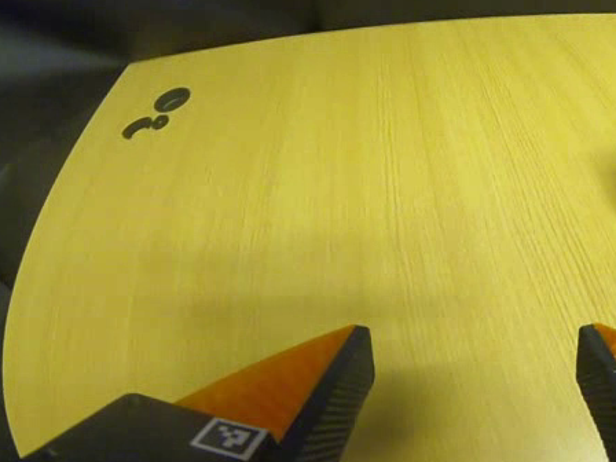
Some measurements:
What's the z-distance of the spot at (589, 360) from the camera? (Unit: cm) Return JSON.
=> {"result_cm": 11.8}
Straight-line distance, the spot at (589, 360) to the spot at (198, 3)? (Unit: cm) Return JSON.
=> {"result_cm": 61.7}
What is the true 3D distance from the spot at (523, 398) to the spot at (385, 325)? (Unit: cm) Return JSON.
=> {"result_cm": 11.4}
